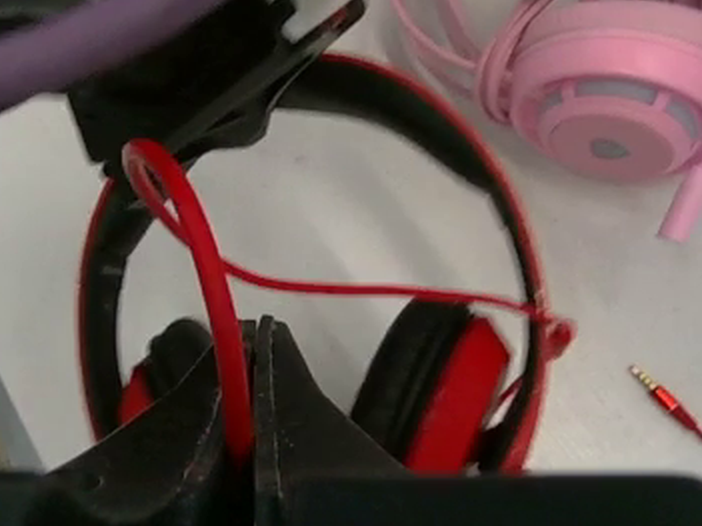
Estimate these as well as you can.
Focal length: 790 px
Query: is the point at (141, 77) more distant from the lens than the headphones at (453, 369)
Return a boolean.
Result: False
